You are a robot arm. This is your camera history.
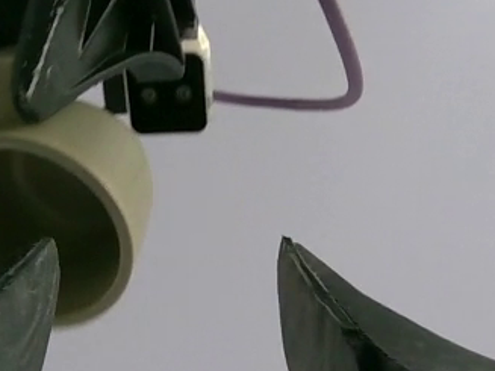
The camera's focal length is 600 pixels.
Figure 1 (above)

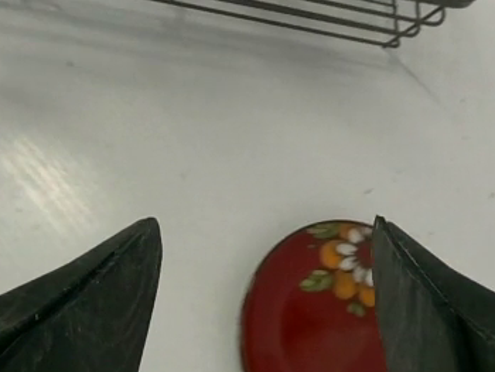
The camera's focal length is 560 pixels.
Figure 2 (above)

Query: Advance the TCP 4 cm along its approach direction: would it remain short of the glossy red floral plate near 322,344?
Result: Yes
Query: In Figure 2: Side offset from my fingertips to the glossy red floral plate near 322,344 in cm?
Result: Right: 3.1 cm
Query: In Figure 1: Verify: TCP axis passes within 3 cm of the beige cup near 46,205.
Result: No
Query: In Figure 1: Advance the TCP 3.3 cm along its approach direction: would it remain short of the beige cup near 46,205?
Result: Yes
